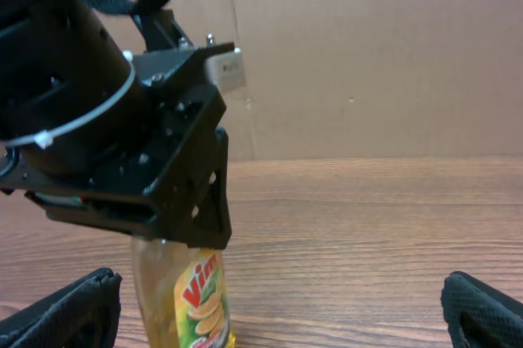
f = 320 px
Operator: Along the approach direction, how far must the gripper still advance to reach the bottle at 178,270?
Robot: Roughly 7.1 centimetres.
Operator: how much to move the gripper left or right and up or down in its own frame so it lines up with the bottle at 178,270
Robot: Left 6.4 centimetres; down 5.9 centimetres.
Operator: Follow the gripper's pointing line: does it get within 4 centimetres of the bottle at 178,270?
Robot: nope
